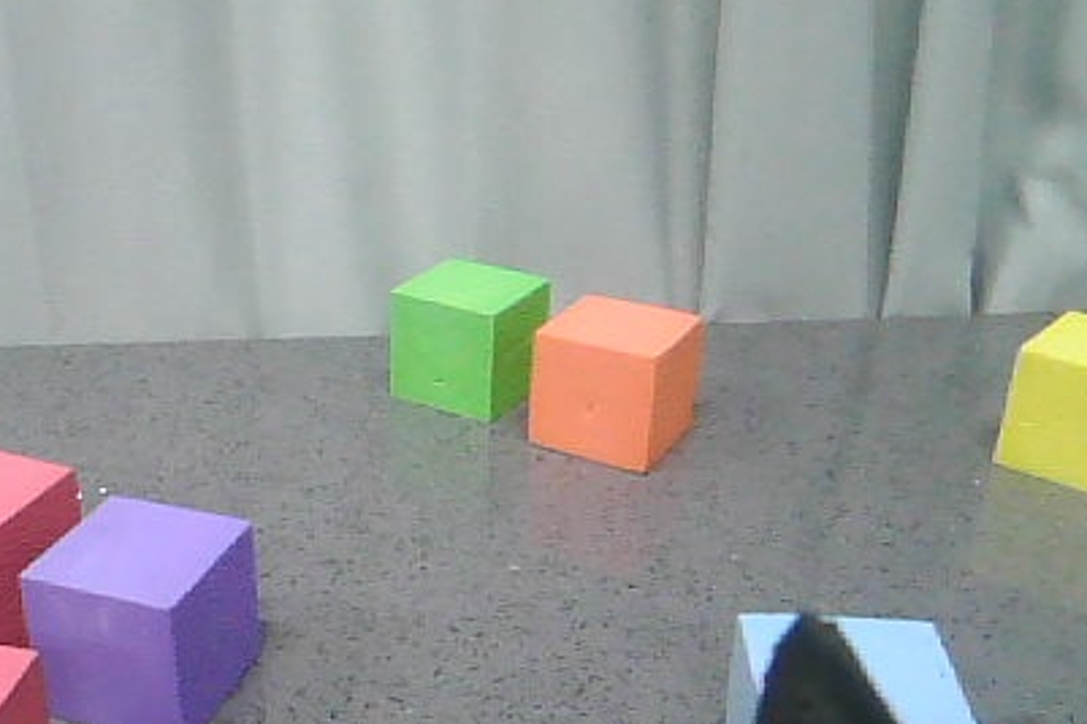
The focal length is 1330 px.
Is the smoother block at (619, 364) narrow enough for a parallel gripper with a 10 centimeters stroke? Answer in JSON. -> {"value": true}
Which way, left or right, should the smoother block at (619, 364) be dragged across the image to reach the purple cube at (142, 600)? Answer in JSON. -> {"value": "left"}
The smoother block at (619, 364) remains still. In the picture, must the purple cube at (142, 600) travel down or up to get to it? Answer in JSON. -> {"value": "up"}
